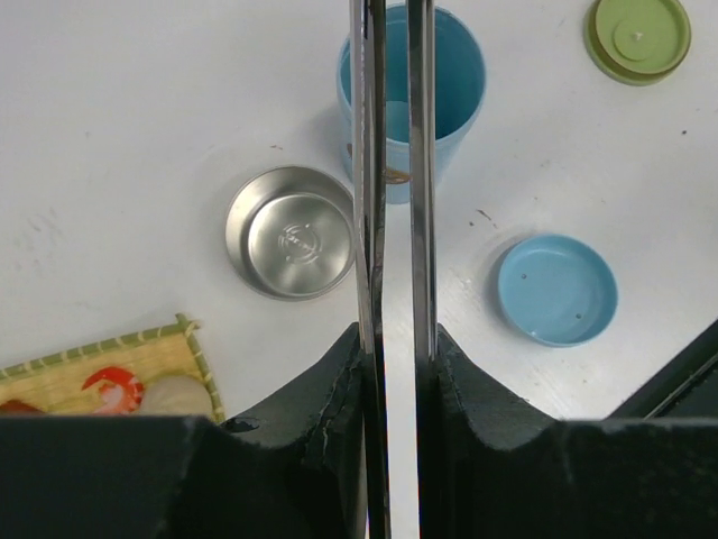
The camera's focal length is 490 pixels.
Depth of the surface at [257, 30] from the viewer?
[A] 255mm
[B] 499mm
B
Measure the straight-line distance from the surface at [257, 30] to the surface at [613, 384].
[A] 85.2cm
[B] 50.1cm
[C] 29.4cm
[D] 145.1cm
B
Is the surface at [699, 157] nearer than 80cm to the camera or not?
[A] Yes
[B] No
A
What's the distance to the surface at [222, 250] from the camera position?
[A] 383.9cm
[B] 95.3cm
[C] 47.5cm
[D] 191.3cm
C
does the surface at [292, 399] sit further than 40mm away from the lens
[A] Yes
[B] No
A
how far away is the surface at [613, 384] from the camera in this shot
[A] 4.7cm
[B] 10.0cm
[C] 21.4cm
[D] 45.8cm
D
